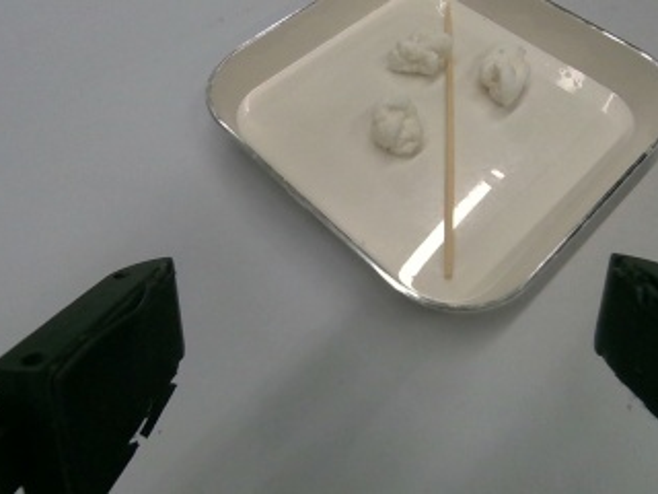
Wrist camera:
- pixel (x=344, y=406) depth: 0.142 metres
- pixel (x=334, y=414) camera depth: 0.141 metres
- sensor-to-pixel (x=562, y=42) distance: 0.199 metres
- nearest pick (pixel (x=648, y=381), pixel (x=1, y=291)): Pixel (x=648, y=381)
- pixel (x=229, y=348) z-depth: 0.152 metres
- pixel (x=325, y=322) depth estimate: 0.155 metres
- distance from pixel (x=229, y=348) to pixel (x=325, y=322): 0.034 metres
